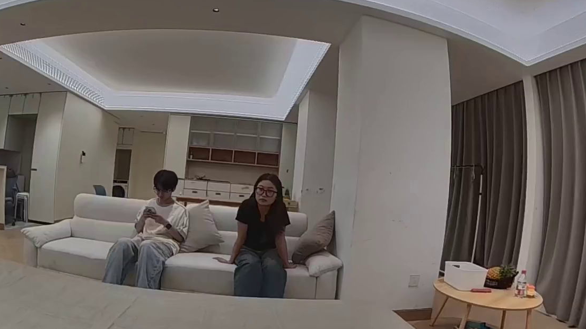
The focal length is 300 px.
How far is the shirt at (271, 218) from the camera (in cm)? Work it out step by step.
Actual span ≈ 31.6 cm
Edges: (247, 227), (287, 214)
Apparent span = sqrt((287 - 247)^2 + (227 - 214)^2) = 42 px
Distance from the camera = focal length * actual span / apparent span = 300 * 31.6 / 42 = 225.7 cm
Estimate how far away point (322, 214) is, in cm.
409.3
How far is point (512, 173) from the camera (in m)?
2.596
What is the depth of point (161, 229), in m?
2.389
